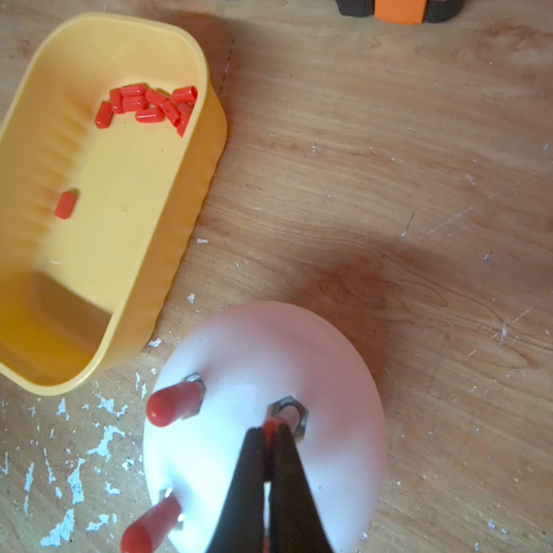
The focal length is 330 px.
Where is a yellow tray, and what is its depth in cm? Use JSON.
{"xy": [55, 289], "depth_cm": 30.2}
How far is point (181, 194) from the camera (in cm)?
23.0
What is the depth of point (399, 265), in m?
0.228
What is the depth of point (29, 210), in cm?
29.3
